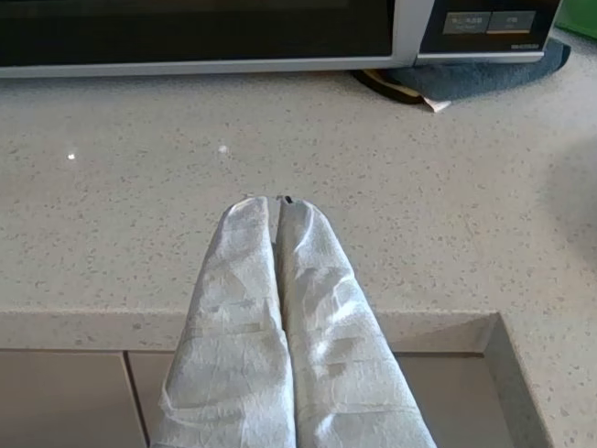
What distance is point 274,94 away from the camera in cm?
51.0

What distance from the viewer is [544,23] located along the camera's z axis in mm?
501

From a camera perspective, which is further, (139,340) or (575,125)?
(575,125)

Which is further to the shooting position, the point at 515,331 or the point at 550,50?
the point at 550,50

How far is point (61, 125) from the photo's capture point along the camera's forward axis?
0.462 metres

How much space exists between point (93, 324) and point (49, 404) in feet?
0.316

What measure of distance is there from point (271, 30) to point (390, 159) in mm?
139

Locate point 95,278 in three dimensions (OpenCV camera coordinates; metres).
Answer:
(-0.127, 0.034, 0.352)

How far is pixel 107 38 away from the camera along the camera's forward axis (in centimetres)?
46.0

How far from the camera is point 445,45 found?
1.642 ft

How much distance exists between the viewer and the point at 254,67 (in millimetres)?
495

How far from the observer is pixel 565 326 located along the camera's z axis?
35.7 centimetres

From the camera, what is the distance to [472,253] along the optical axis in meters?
0.394

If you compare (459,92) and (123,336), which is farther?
(459,92)

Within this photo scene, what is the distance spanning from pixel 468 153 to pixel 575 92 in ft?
0.458

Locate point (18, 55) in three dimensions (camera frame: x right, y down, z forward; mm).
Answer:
(-230, -139, 461)

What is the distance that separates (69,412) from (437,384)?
25.3cm

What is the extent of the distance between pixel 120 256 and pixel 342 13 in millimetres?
255

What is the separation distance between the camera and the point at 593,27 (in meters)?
0.605

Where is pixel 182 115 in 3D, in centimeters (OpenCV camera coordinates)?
(-9.7, -8.9, 48.2)

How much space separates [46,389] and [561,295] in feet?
1.097
